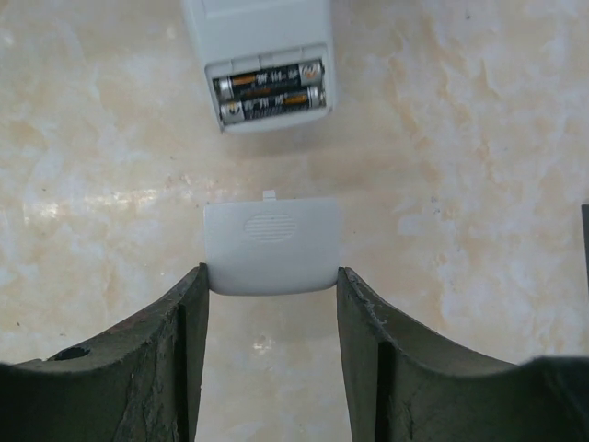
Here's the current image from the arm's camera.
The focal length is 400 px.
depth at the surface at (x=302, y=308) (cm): 23.9
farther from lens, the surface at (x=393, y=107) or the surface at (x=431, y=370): surface at (x=393, y=107)
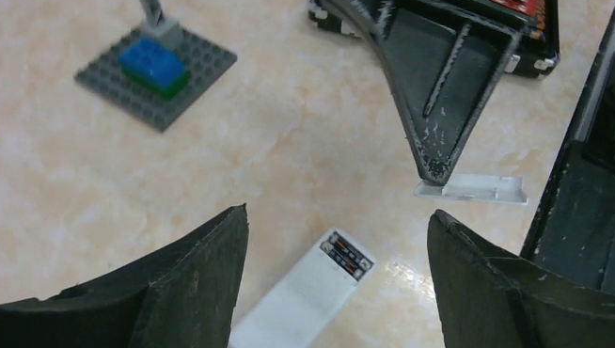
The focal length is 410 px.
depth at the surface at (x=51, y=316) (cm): 4.7
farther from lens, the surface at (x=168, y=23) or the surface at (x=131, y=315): surface at (x=168, y=23)
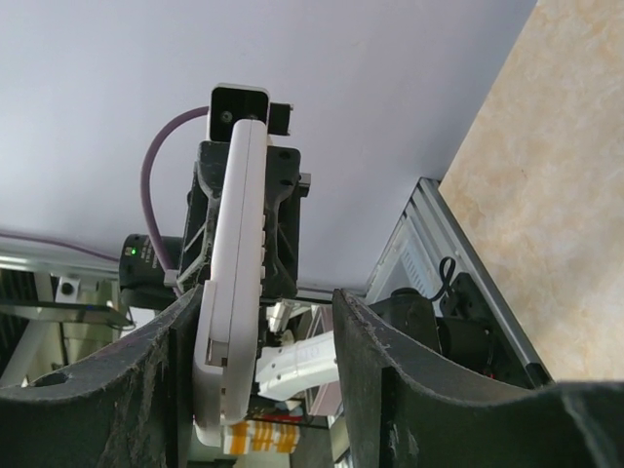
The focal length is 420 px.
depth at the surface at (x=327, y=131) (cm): 65.1
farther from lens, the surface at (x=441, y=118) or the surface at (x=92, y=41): surface at (x=441, y=118)
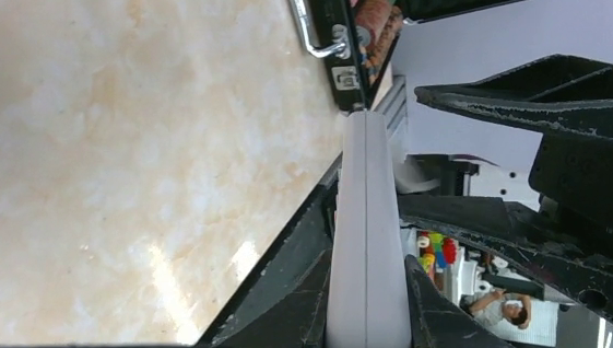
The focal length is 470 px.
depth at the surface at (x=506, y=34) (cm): 73.0
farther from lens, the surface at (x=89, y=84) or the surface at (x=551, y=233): surface at (x=89, y=84)
